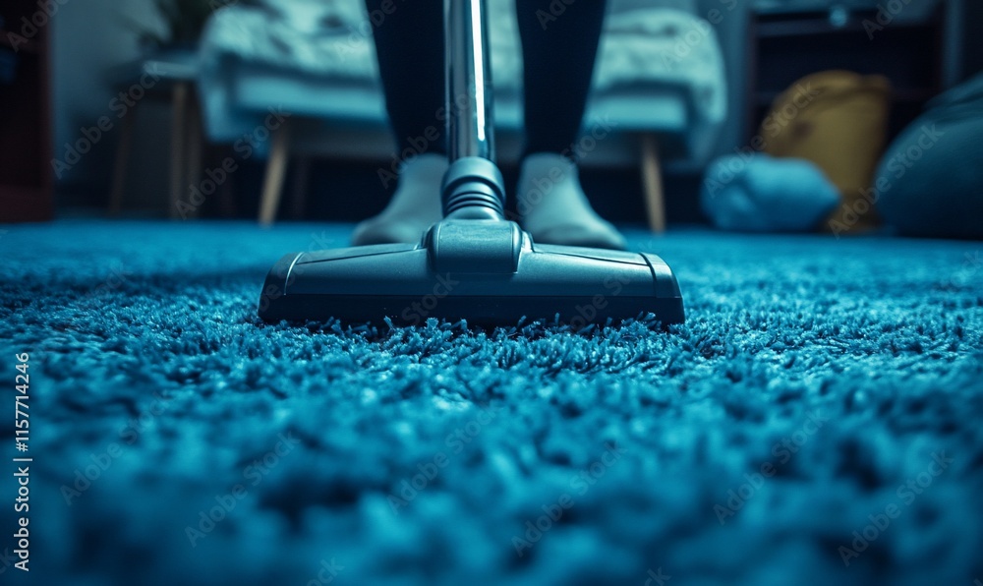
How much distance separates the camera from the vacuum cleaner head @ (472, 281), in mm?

roughly 529 mm

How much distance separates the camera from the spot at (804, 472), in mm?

roughly 433 mm

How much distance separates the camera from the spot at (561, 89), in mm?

roughly 737 mm

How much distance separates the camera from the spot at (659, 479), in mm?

roughly 430 mm

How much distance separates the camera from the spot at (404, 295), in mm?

roughly 530 mm

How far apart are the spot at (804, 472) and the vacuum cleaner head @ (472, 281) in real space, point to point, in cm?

roughly 23 cm

